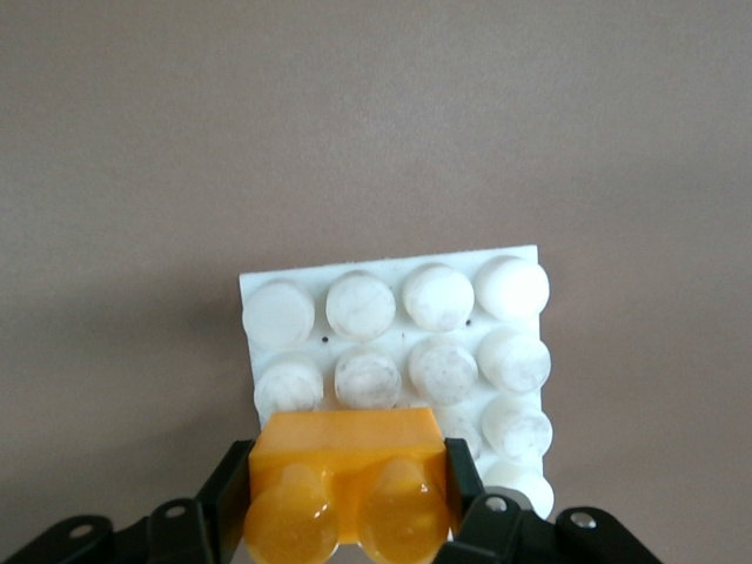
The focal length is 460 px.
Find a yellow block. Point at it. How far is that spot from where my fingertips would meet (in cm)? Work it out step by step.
Where the fingertips would meet: at (351, 459), depth: about 16.4 cm
Yellow block: at (337, 476), depth: about 13.7 cm
Ahead = object depth - fingertip depth = 13.7 - 16.4 = -2.7 cm
Right of the fingertips: about -0.2 cm
Down from the fingertips: about -0.5 cm
Straight-line distance = sqrt(ahead^2 + right^2 + down^2) = sqrt((-2.7)^2 + (-0.2)^2 + (-0.5)^2) = 2.8 cm
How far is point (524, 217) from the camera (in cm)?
19.9
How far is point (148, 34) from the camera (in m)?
0.171
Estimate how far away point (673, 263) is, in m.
0.210
